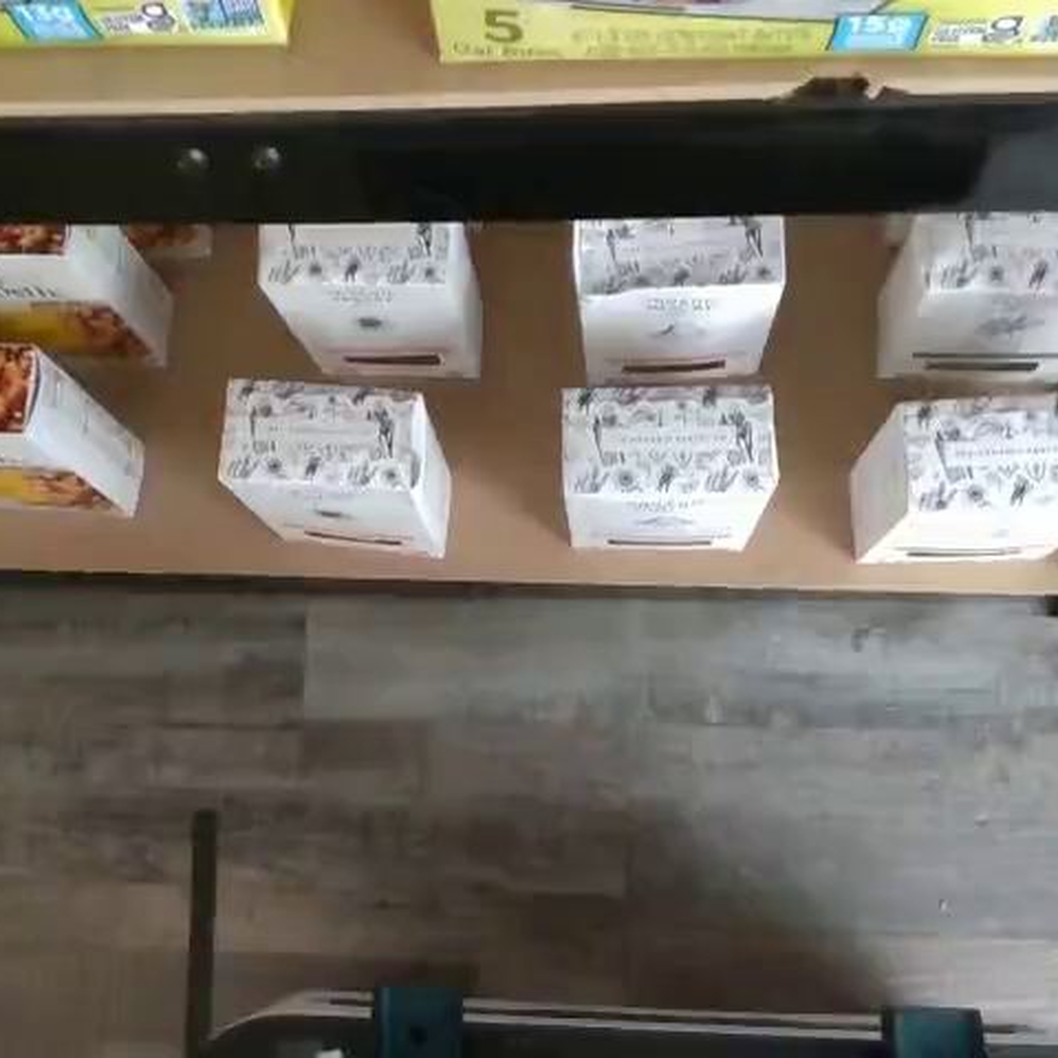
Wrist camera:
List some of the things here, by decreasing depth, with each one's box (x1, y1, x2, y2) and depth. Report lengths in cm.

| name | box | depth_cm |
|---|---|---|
| white yellow food box | [123, 225, 214, 269] | 104.1 |
| white yellow food box | [260, 223, 483, 379] | 85.7 |
| white yellow food box | [573, 216, 785, 384] | 81.9 |
| white yellow food box | [218, 379, 452, 558] | 79.8 |
| white yellow food box | [562, 384, 780, 551] | 77.6 |

